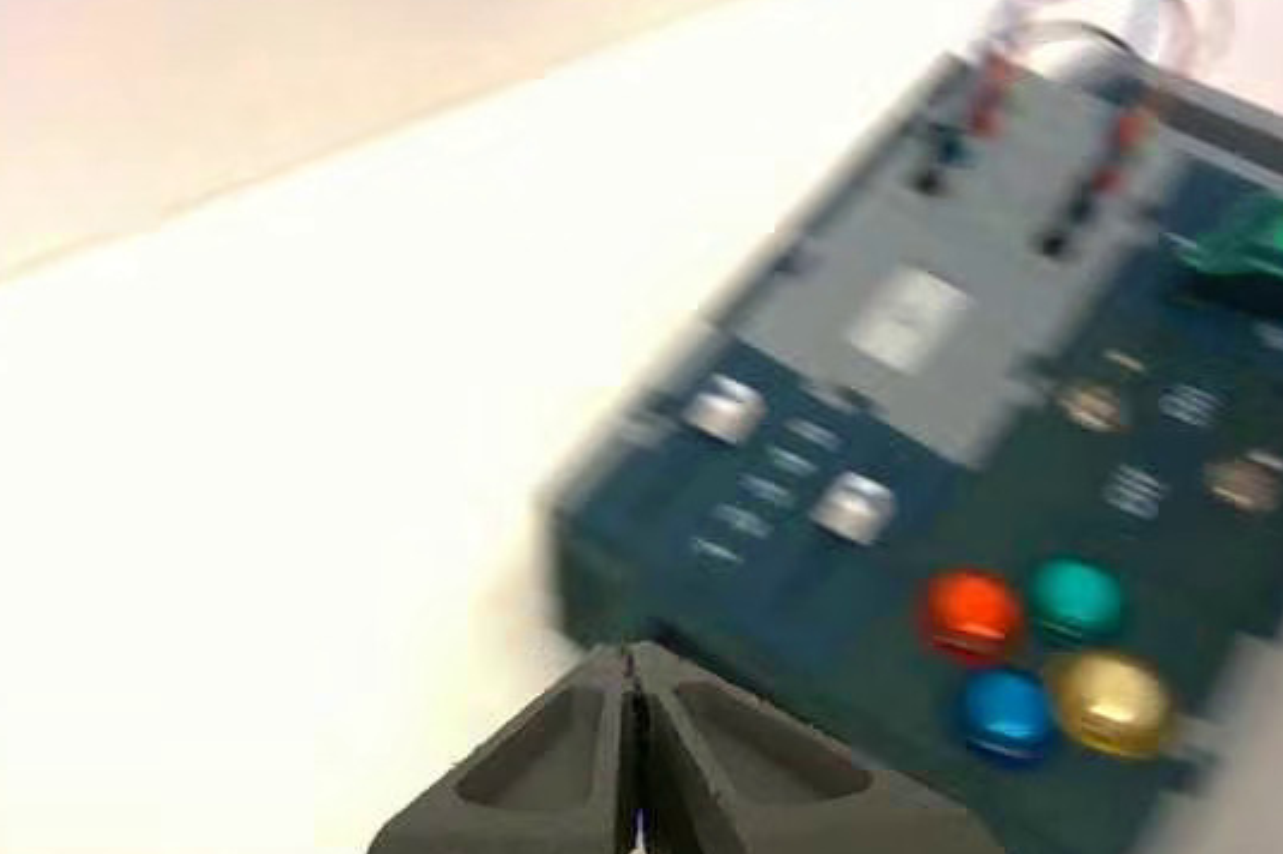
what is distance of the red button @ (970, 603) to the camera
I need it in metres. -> About 0.327 m from the camera.
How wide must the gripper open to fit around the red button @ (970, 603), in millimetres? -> Something like 29 mm.
